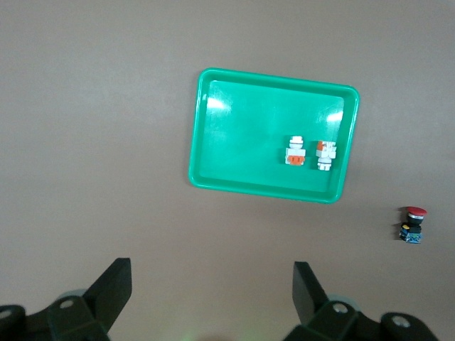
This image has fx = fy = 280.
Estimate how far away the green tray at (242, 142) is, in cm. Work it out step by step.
Real span ≈ 33.8 cm
Edges: (193, 126), (351, 147)
Span in pixels = sqrt((351 - 193)^2 + (147 - 126)^2) = 159 px
Distance from the camera = focal length * real span / span in pixels = 280 * 33.8 / 159 = 59.5 cm
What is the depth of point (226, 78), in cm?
57.5
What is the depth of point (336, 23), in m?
0.565
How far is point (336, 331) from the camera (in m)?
0.091
